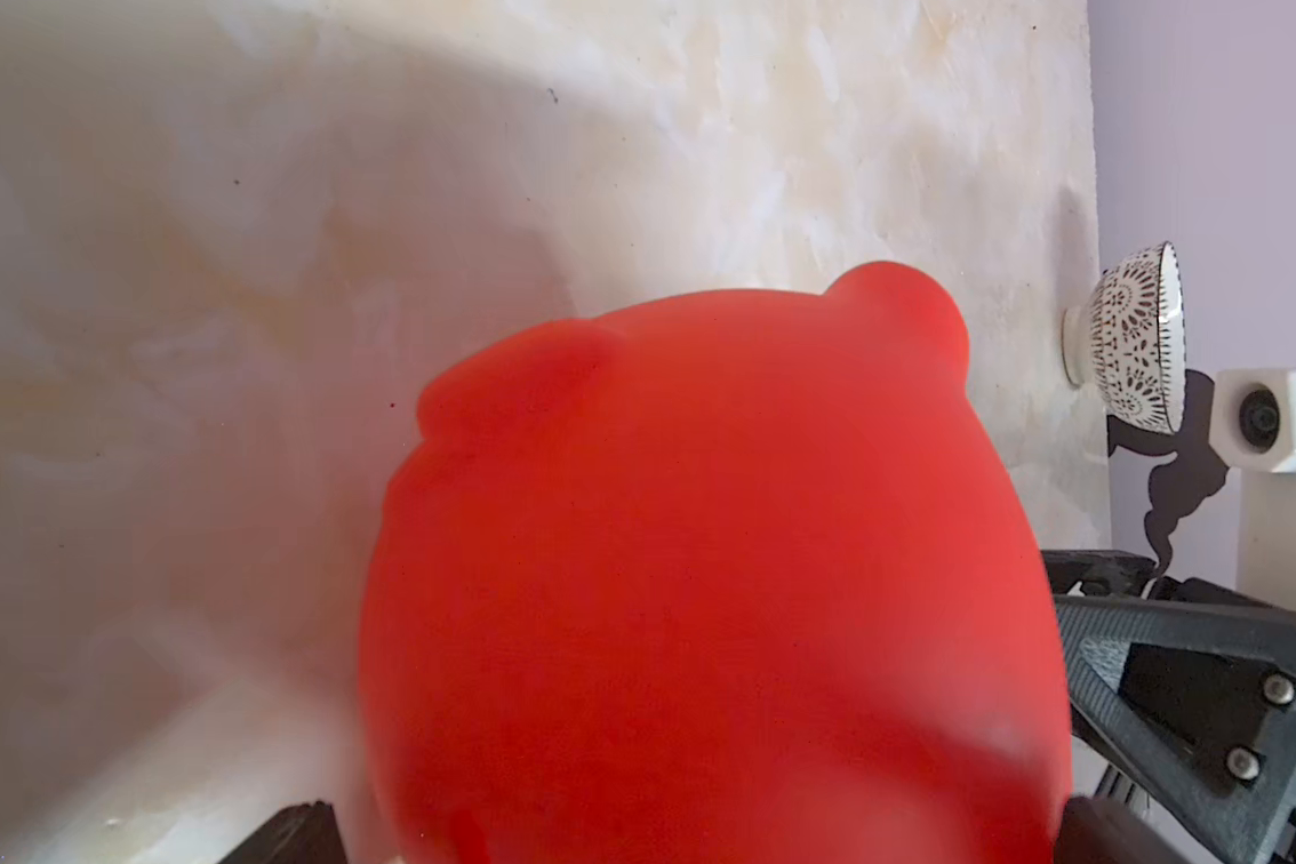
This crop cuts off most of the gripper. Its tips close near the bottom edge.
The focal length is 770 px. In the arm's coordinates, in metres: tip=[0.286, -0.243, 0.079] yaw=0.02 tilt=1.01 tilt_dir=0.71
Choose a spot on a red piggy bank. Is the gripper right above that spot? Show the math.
Red piggy bank: pixel (713, 649)
Going straight down, the gripper lands at: (688, 850)
Error right in the image ≈ -0.010 m, ignoring height (the point only appears right of the landing spot because of the viewpoint)
Error up in the image ≈ 0.025 m
Image right, in the arm's axes = (cos(yaw), sin(yaw)) = (cos(0.02), sin(0.02)) = (1.000, 0.020)
Image up, in the arm's axes = (-sin(yaw), cos(yaw)) = (-0.020, 1.000)
Move = error right × image right + error up × image up = -0.010 × (1.000, 0.020) + 0.025 × (-0.020, 1.000) = (-0.011, 0.025) m
Goal = tip + move = (0.286, -0.243) + (-0.011, 0.025) = (0.275, -0.218) m
Distance to move = √((-0.011)² + 0.025²) = 0.027 m
Lined up (within 0.02 m)? 0.027 ≥ 0.02, so no
